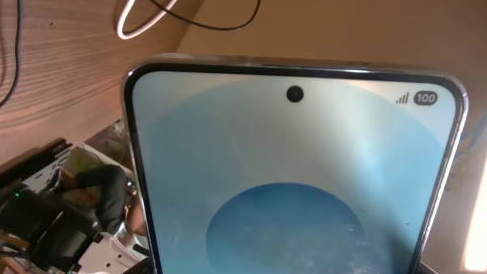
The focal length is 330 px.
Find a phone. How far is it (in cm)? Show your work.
Location: (293, 153)
Endpoints: (142, 197), (439, 197)
Span in pixels = 439 - 142 = 297 px
Physical span ~ 7.3 cm
Depth = focal length * physical span / span in pixels = 330 * 7.3 / 297 = 8.1 cm
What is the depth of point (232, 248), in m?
0.086
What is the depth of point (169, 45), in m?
0.793
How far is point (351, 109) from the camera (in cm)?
7.1
